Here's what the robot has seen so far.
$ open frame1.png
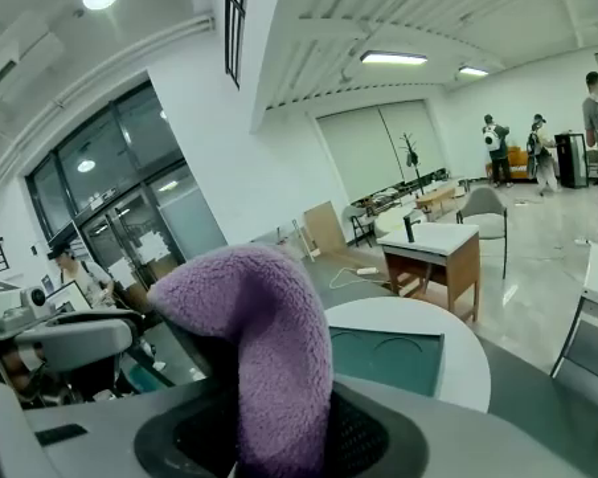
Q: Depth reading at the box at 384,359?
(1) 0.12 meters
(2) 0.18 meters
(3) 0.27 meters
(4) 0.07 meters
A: (3)
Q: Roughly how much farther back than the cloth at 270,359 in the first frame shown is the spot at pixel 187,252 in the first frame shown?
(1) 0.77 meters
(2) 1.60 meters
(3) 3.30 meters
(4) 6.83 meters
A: (3)
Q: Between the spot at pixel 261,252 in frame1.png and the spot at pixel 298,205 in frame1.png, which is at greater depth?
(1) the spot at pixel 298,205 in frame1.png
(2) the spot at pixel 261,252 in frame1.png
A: (1)
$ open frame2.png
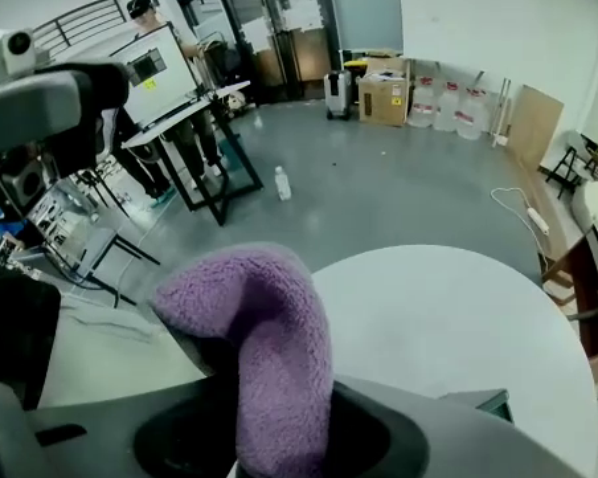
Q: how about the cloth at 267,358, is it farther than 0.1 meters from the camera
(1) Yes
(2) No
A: (2)
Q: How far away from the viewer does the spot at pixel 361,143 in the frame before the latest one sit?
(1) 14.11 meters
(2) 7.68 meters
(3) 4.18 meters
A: (3)
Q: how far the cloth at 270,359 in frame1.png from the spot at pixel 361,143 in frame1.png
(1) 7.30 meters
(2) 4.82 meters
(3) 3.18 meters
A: (2)
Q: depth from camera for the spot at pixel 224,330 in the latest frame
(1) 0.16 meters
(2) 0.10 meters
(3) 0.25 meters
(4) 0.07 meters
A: (4)
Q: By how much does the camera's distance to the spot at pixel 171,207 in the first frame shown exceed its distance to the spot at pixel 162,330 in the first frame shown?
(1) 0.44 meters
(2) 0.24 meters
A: (1)
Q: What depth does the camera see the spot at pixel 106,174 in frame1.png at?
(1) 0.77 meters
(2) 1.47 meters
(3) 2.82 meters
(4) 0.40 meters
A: (3)
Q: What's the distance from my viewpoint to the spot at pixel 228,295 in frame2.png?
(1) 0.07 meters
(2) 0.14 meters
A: (1)
